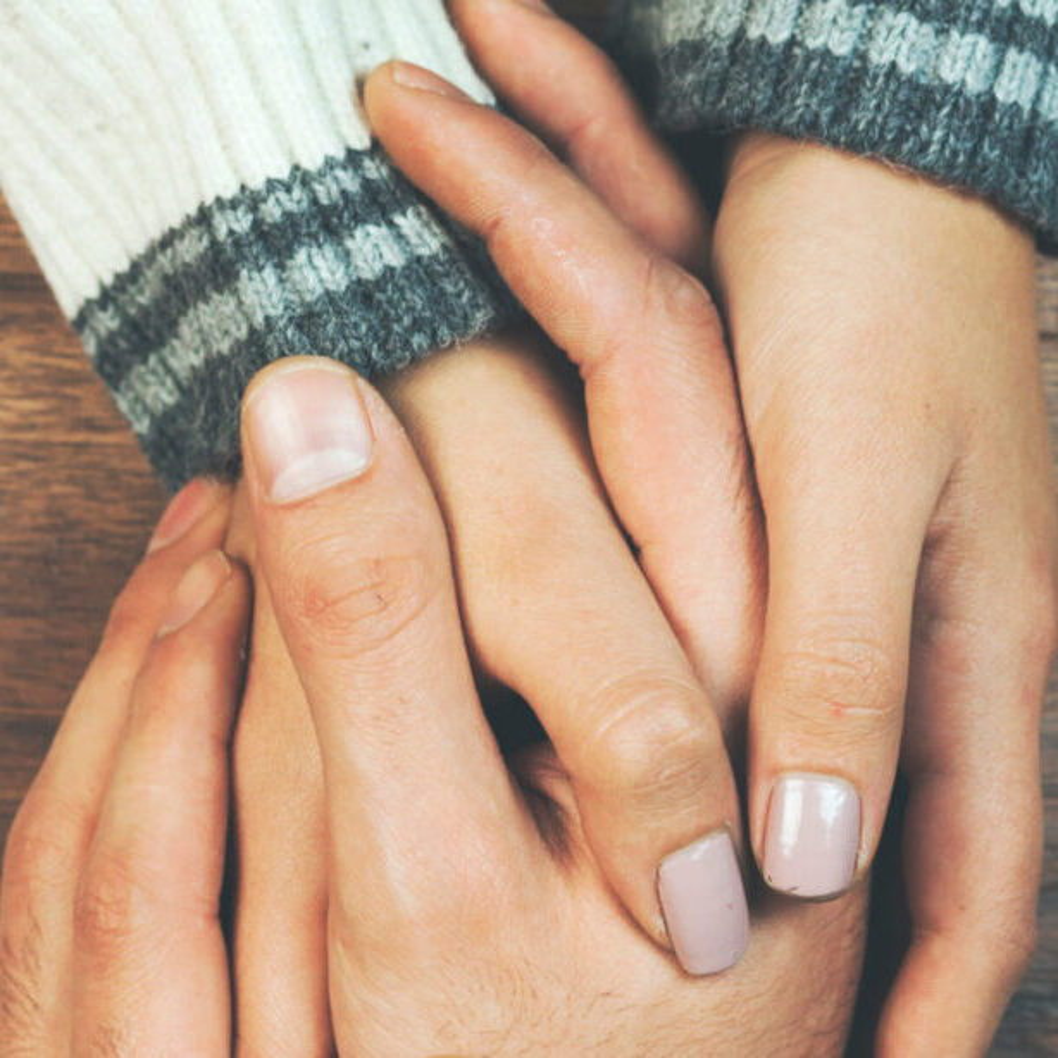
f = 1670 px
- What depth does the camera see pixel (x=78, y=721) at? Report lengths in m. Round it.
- about 0.40 meters
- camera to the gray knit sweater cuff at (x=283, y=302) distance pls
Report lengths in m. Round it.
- about 0.33 meters
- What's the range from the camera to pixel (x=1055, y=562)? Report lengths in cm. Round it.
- about 37 centimeters
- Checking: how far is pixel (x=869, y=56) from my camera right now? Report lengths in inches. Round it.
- about 13 inches
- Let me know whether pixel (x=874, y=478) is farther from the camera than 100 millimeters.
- yes
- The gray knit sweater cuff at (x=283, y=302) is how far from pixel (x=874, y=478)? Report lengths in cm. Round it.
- about 12 centimeters
